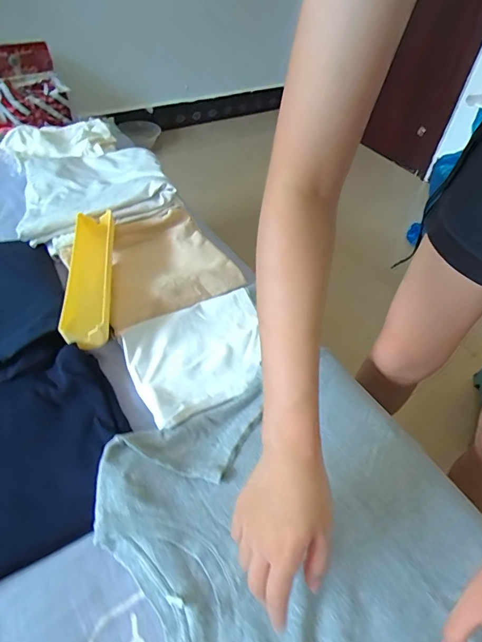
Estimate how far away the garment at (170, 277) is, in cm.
64.2
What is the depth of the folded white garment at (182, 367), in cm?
54.7
